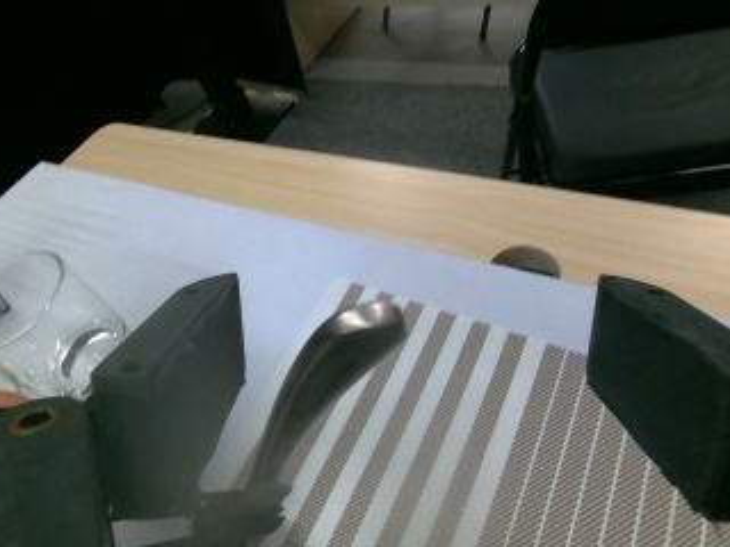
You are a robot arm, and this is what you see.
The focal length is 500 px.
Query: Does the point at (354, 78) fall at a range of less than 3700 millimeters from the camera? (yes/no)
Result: yes
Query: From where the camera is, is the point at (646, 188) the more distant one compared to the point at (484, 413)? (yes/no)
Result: yes
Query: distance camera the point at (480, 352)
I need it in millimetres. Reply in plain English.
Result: The point at (480, 352) has a depth from the camera of 295 millimeters.
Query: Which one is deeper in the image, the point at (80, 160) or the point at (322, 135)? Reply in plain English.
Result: When the point at (322, 135) and the point at (80, 160) are compared by camera distance, the farther is the point at (322, 135).
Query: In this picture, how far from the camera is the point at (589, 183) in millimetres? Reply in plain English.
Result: The point at (589, 183) lies at roughly 706 millimeters from the camera.
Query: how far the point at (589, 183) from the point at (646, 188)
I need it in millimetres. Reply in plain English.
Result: Between the point at (589, 183) and the point at (646, 188), the distance is 82 millimeters.
